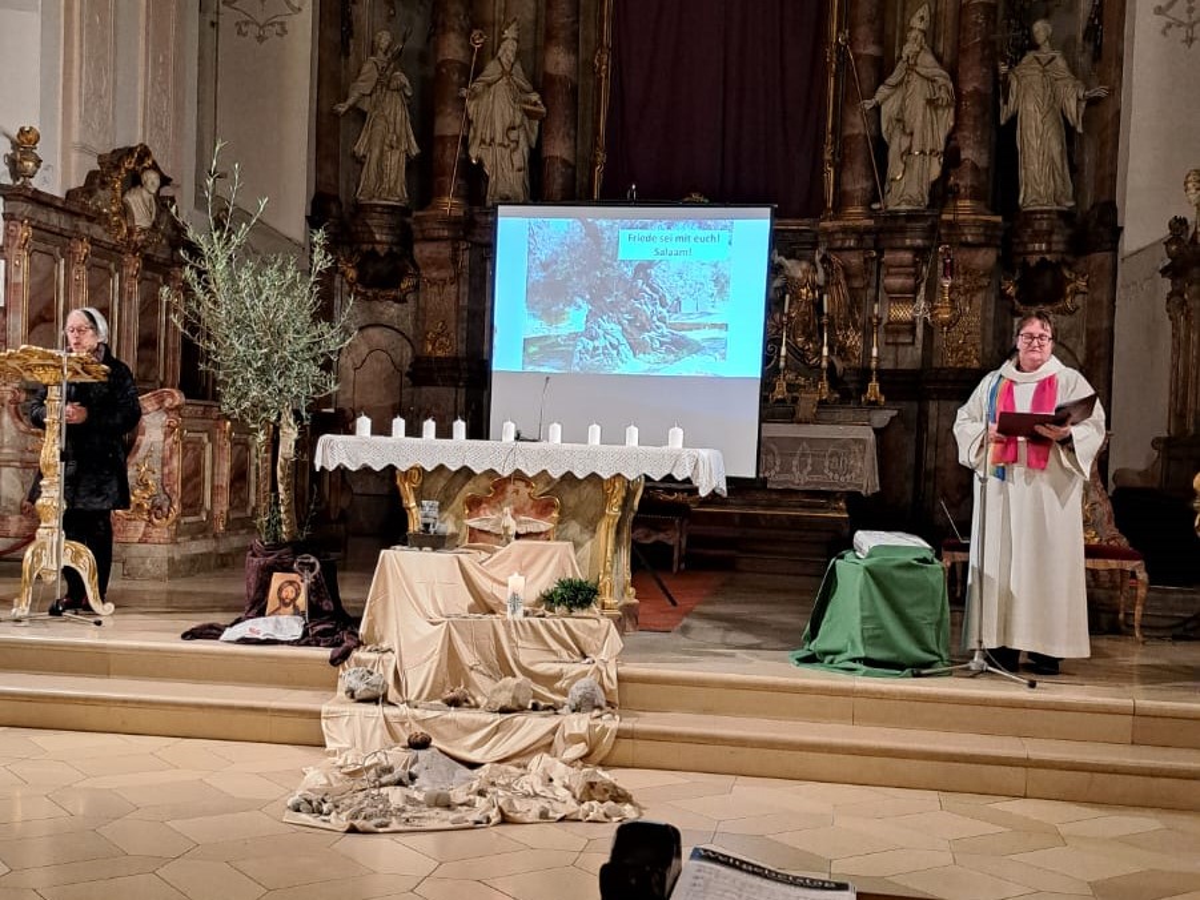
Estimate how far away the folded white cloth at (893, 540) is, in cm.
619.3
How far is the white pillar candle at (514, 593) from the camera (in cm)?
557.4
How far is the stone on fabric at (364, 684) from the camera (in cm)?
541.4
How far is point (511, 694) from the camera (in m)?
5.305
